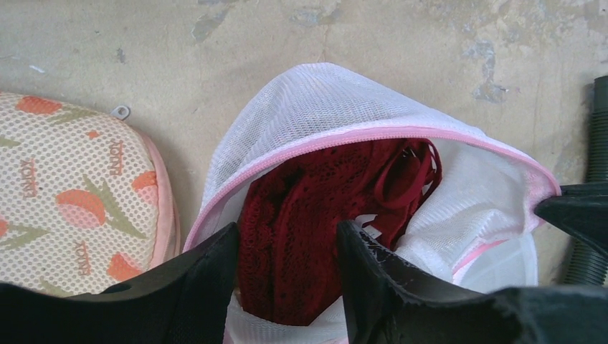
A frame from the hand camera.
required lateral move for the bag seen at <89, 226>: Left.
the bag seen at <89, 226> along-axis offset from the fingertips: 1.9 cm.
